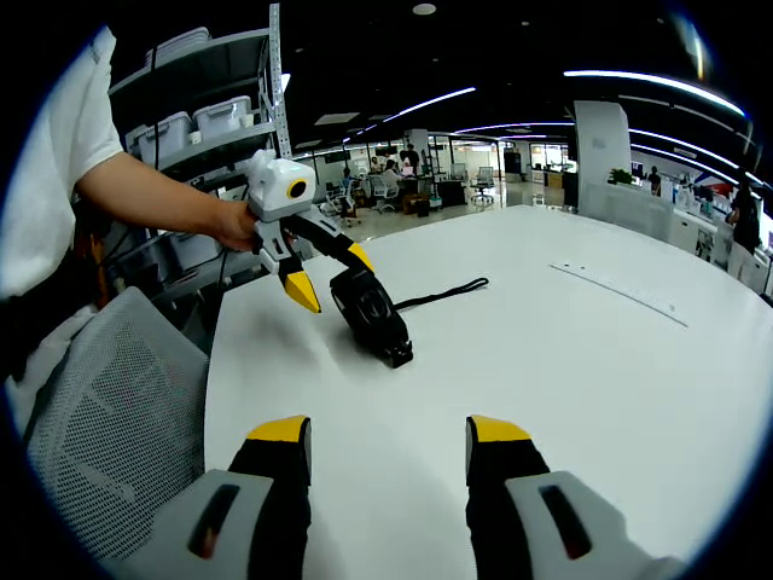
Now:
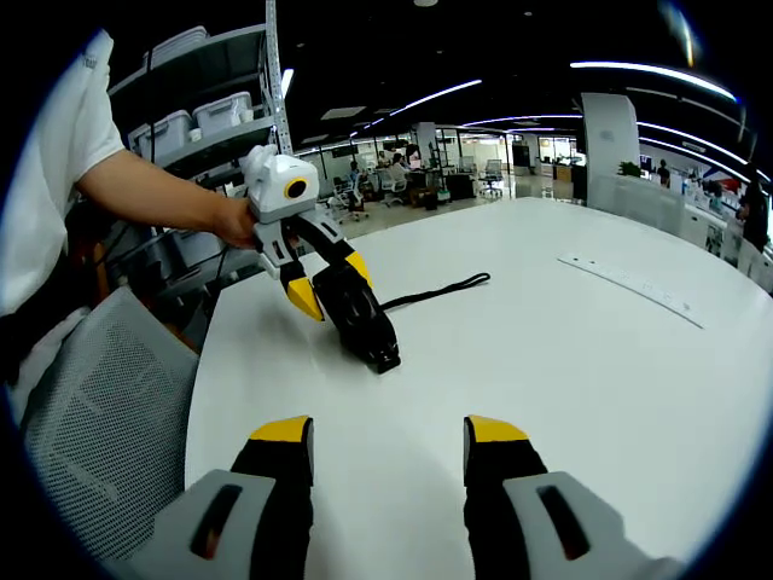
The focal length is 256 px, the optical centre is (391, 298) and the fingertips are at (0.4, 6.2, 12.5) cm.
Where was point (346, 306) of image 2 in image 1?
[366, 306]
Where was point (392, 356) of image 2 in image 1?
[405, 351]
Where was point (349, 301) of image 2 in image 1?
[369, 301]
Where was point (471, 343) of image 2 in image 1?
[474, 341]
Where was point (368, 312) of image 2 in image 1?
[385, 311]
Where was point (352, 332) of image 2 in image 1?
[366, 331]
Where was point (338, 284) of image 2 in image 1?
[356, 287]
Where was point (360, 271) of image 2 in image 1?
[366, 262]
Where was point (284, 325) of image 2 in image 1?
[291, 326]
